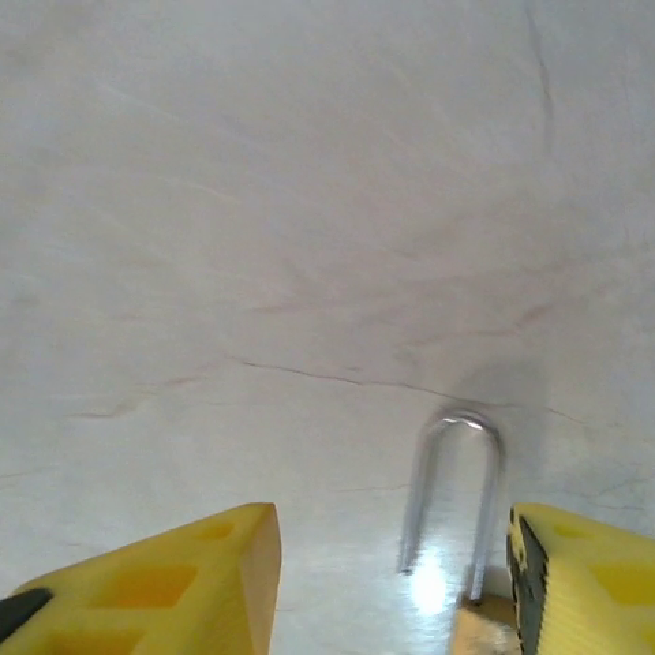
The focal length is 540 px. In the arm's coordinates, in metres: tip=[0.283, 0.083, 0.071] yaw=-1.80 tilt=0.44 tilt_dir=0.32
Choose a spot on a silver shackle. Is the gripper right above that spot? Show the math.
Silver shackle: at (490, 498)
Going straight down, the gripper lands at: (444, 430)
Error right in the picture ~ 0.013 m
Error up in the picture ~ -0.020 m
Picture right, in the arm's axes = (cos(yaw), sin(yaw)) = (cos(-1.80), sin(-1.80)) = (-0.227, -0.974)
Picture up, in the arm's axes = (-sin(yaw), cos(yaw)) = (0.974, -0.227)
Move = error right * picture right + error up * picture up = 0.013 * (-0.227, -0.974) + (-0.020) * (0.974, -0.227) = (-0.022, -0.008) m
Target = tip + move = (0.283, 0.083) + (-0.022, -0.008) = (0.261, 0.075) m
Length of the move = sqrt((-0.022)**2 + (-0.008)**2) = 0.023 m
Lined up (within 0.02 m)? 0.023 >= 0.02, so no
